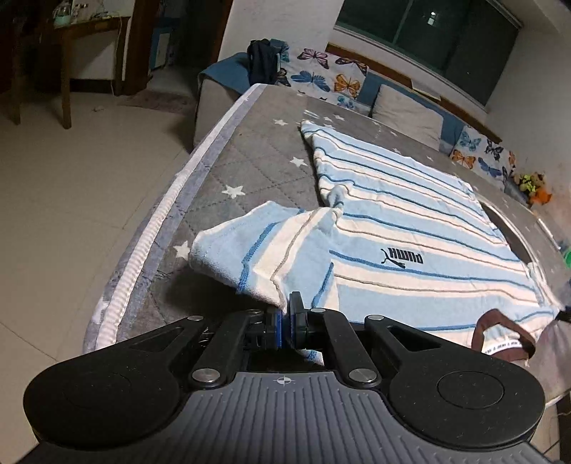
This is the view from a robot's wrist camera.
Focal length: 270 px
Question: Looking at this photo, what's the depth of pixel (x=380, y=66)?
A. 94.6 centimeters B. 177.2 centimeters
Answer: B.

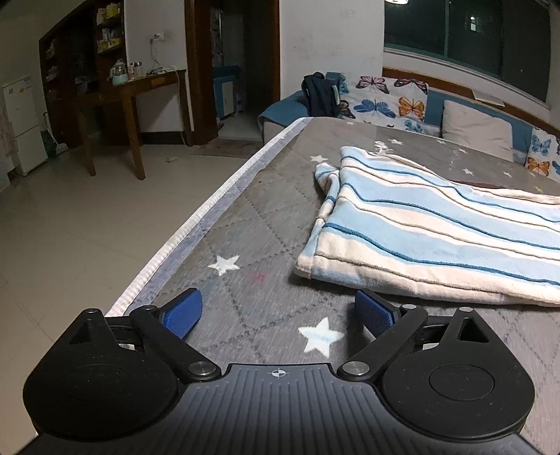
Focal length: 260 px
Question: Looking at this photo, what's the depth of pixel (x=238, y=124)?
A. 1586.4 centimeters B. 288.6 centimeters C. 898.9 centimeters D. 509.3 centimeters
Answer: B.

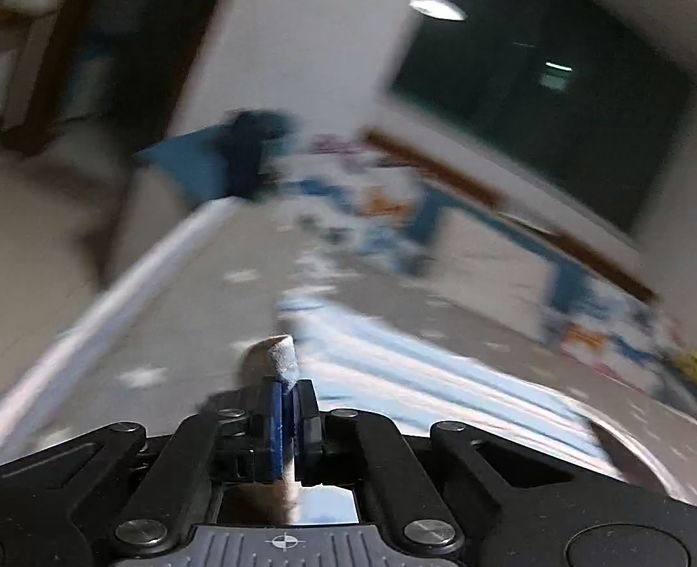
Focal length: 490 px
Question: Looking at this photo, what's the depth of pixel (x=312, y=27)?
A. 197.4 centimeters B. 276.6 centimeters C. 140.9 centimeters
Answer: A.

